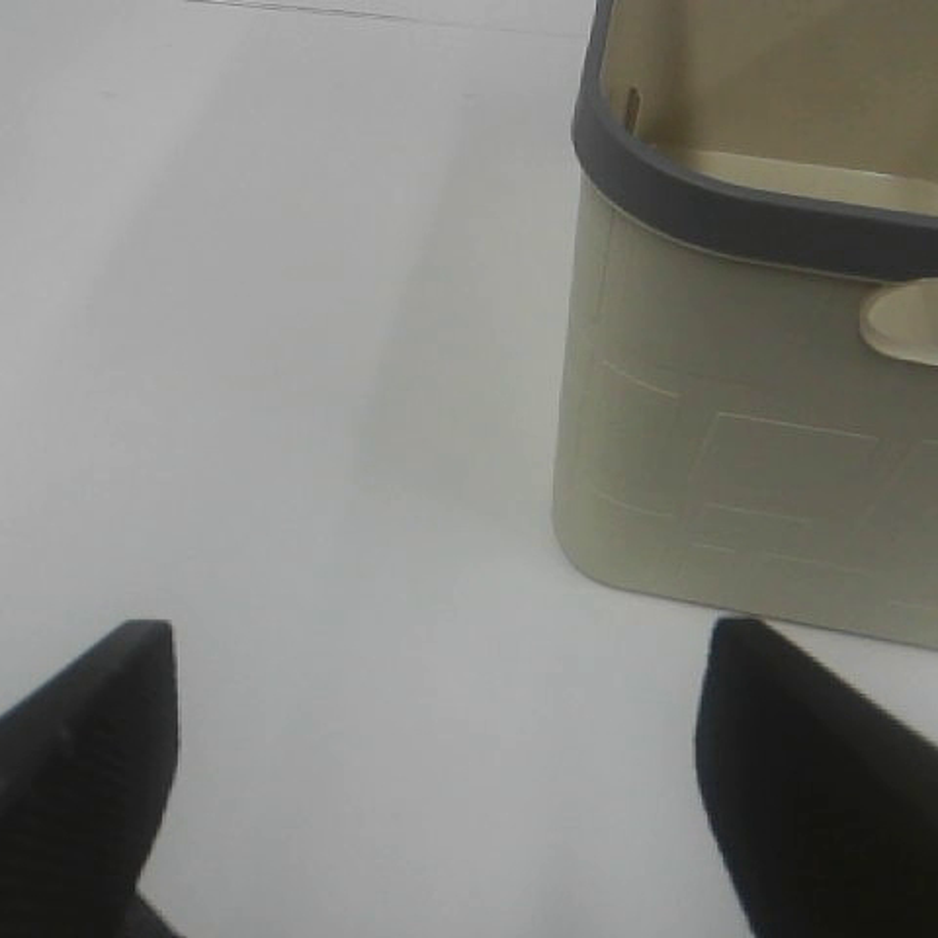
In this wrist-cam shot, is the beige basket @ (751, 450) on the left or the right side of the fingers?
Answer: Right!
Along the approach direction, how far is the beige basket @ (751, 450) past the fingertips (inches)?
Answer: Estimated 7.1 in.
